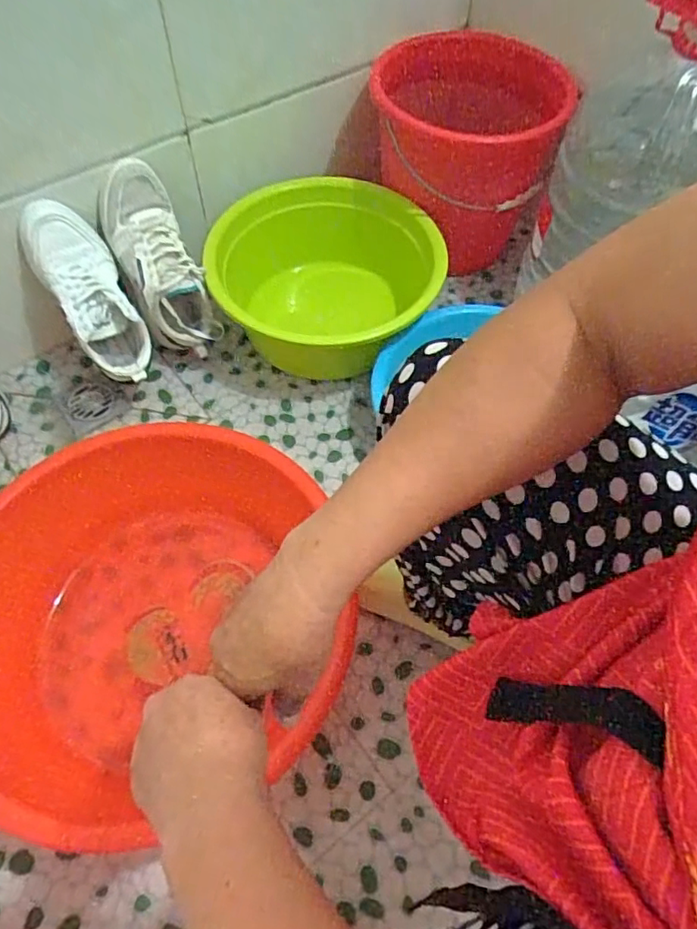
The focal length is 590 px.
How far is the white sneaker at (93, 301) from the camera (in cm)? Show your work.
Opposite edges: (31, 201), (144, 378)
True span parallel to the image plane: about 32.7 cm
Span in pixels = sqrt((144 - 31)^2 + (378 - 201)^2) = 210 px
Distance from the camera = focal length * true span / span in pixels = 590 * 32.7 / 210 = 91.9 cm
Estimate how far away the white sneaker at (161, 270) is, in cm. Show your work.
Opposite edges: (117, 162), (203, 358)
True span parallel to the image plane: about 33.7 cm
Span in pixels = sqrt((203 - 117)^2 + (358 - 162)^2) = 214 px
Distance from the camera = focal length * true span / span in pixels = 590 * 33.7 / 214 = 92.9 cm
